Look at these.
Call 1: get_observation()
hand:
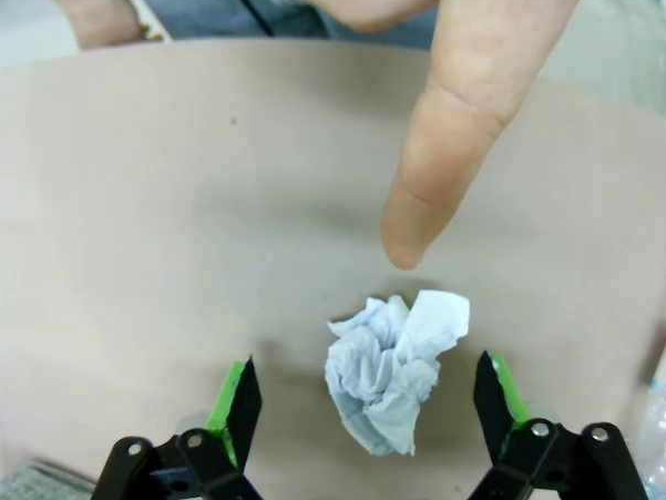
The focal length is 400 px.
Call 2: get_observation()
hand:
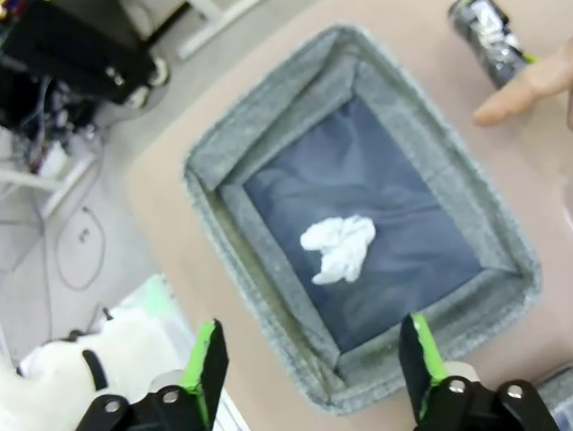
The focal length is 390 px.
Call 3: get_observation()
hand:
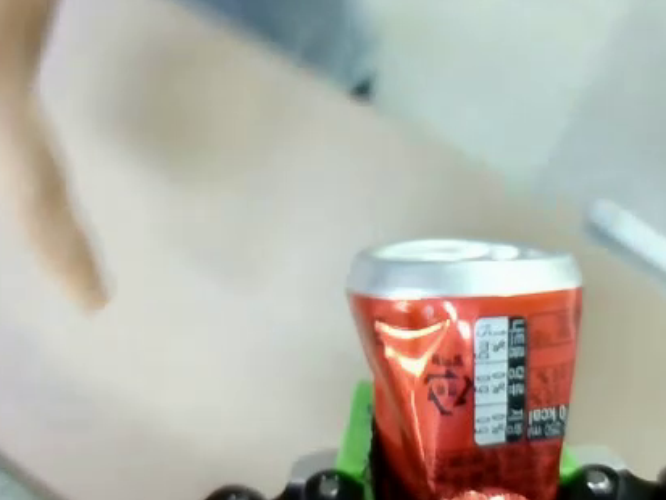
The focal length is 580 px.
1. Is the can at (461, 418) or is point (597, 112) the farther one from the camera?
Point (597, 112).
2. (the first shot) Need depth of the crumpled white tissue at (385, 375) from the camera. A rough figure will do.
Approximately 137 mm.
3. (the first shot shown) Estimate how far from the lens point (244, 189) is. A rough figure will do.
Approximately 179 mm.
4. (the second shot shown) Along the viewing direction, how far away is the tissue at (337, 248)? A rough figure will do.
Approximately 354 mm.
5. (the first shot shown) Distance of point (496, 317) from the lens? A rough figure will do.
Approximately 167 mm.
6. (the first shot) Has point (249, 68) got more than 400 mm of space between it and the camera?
No.
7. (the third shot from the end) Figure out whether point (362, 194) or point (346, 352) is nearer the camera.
Point (346, 352).
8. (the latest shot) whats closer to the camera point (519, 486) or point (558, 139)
Point (519, 486).
